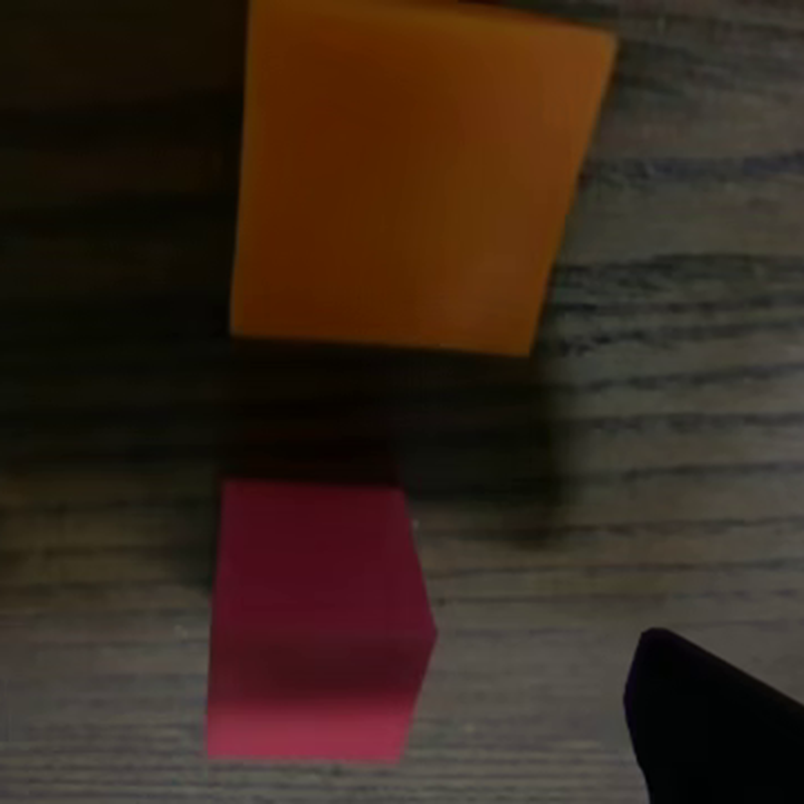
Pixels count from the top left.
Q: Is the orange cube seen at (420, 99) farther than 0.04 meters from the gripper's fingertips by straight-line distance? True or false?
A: true
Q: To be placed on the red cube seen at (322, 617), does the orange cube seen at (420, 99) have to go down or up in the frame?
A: down
